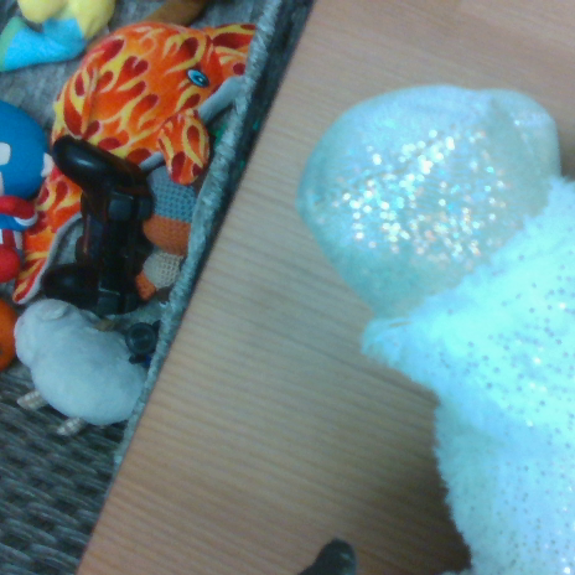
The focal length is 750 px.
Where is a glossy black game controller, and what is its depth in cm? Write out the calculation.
Pixel: (109, 217)
Endpoints: (94, 312), (105, 151)
Span in the image = sqrt((105 - 94)^2 + (312 - 151)^2) = 161 px
True span: about 13.3 cm
Distance from the camera = focal length * true span / span in the image = 750 * 13.3 / 161 = 62.0 cm
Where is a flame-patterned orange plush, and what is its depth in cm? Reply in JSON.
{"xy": [143, 93], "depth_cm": 57.8}
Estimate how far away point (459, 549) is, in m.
0.194
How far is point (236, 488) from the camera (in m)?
0.202
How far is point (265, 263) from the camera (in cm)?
19.9
